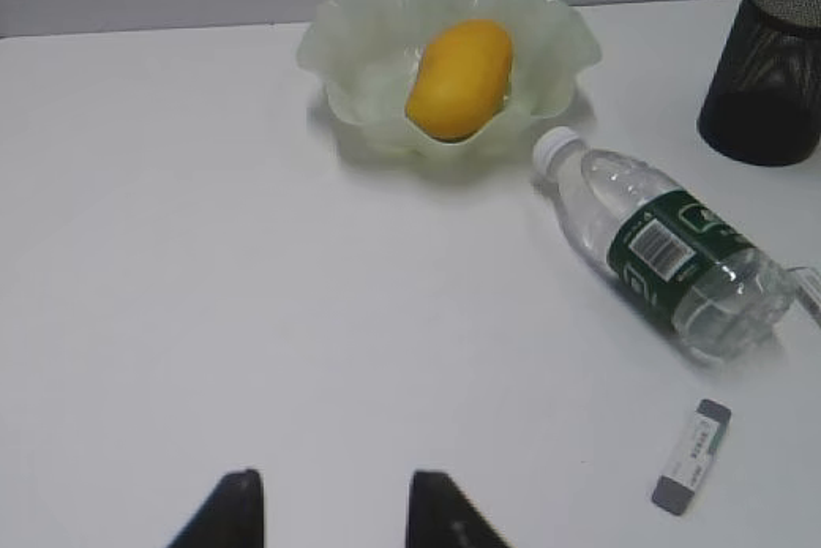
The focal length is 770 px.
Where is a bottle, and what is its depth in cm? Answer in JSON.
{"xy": [697, 272], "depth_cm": 40.4}
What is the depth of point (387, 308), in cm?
46.4
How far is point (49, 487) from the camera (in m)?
0.398
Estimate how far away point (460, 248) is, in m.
0.493
